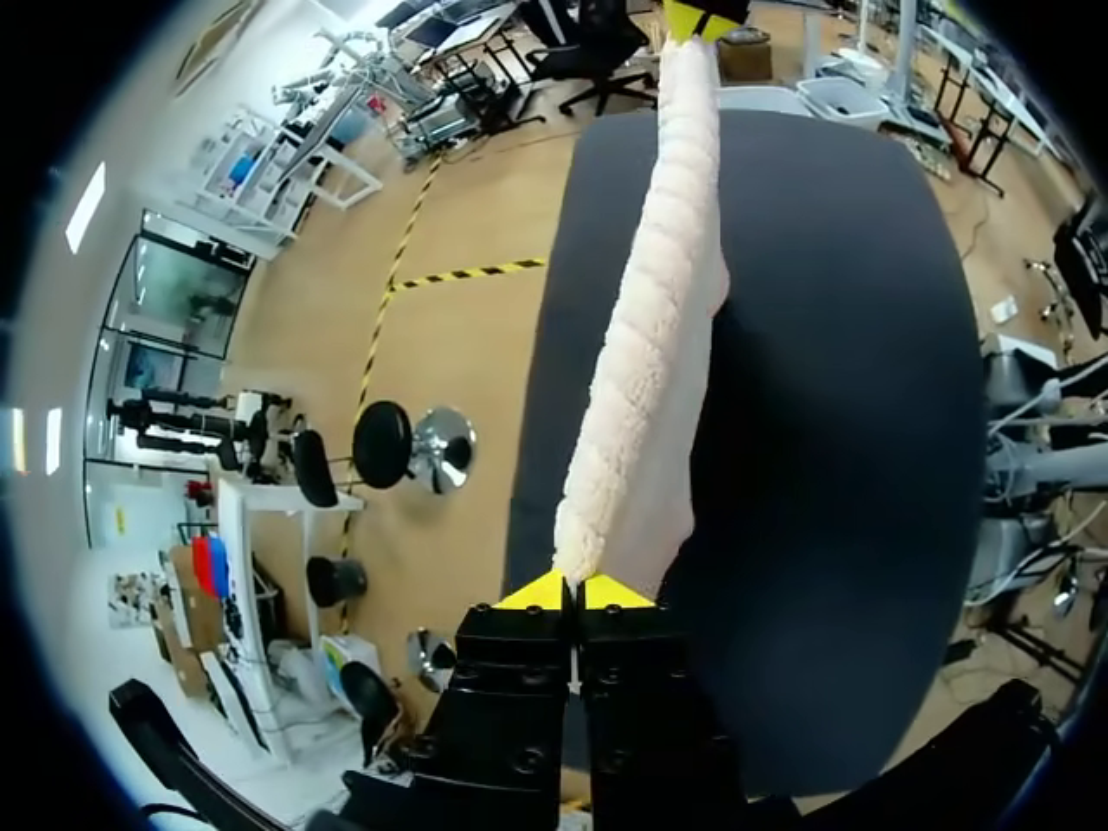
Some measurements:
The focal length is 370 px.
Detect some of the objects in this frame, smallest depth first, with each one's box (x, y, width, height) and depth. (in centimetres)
1. black round stool: [351, 402, 63, 88]; 114.4 cm
2. black trash can: [306, 557, 61, 51]; 139.2 cm
3. black office chair: [293, 402, 183, 107]; 143.9 cm

